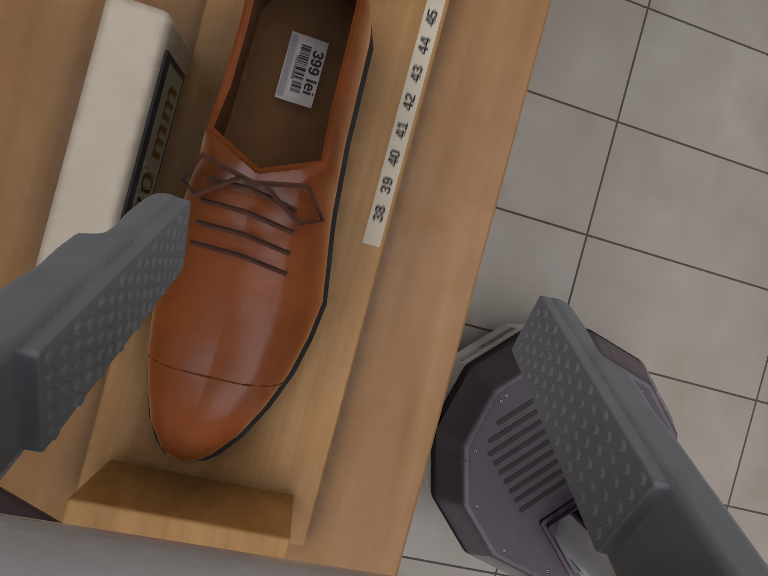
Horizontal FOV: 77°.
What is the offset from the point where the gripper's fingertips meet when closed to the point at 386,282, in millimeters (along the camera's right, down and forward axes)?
(7, -2, 199)

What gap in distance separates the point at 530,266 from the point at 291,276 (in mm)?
1032

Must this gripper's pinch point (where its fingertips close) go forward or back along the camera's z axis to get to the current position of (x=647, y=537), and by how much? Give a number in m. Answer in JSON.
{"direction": "back", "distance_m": 0.055}

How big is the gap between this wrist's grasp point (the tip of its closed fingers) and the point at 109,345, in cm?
7.0

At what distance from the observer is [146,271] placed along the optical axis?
11.1 cm

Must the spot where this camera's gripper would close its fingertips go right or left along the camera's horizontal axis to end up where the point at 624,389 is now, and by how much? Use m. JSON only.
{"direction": "right", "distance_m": 0.061}

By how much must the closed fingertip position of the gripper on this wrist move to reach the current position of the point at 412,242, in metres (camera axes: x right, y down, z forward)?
(0.026, -0.031, 0.200)

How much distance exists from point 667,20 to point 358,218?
1320 millimetres

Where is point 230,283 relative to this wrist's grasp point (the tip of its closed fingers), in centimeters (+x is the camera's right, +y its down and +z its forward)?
(-7.4, -0.1, 10.7)

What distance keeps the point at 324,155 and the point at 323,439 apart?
0.620 ft

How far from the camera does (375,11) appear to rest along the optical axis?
0.321 meters

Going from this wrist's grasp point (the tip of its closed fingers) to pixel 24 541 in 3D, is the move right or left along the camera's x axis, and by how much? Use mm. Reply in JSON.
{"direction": "left", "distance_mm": 24}

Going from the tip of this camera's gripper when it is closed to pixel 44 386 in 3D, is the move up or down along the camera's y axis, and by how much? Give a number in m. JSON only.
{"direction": "down", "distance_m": 0.017}

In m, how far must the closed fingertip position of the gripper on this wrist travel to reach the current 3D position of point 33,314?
0.085

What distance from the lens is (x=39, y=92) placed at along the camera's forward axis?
0.308 m

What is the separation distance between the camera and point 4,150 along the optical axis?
1.007 ft

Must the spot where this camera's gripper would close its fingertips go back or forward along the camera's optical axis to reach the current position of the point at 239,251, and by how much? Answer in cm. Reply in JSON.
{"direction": "forward", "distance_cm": 9.9}

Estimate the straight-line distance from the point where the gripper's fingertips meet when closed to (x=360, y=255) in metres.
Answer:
0.182

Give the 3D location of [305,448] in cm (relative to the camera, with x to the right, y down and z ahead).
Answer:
(-5.3, 10.8, 32.7)

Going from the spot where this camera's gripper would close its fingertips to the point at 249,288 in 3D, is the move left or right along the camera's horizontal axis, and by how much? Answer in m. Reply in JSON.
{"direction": "left", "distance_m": 0.065}
